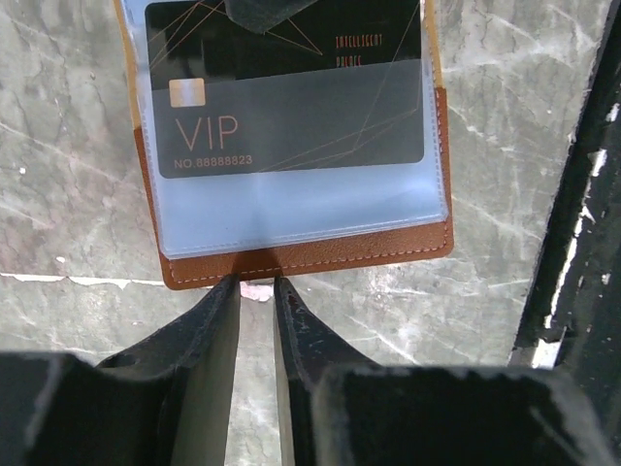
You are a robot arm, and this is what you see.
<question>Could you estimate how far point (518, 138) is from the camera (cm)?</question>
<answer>16.4 centimetres</answer>
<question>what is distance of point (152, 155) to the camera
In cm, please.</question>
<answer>12.4 centimetres</answer>
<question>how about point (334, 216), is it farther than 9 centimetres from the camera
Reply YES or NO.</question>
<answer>YES</answer>
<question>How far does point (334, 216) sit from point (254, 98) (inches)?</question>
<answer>1.7 inches</answer>
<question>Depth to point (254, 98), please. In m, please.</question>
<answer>0.123 metres</answer>
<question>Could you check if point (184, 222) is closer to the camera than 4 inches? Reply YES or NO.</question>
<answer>NO</answer>
